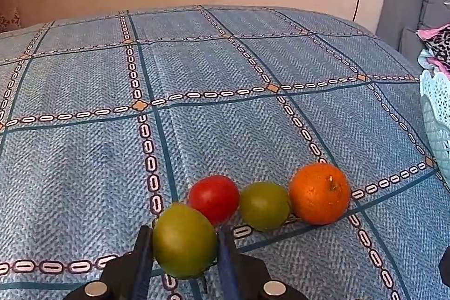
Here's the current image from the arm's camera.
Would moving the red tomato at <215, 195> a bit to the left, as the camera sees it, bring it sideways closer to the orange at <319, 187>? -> no
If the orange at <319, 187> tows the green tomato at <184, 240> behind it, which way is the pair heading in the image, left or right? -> right
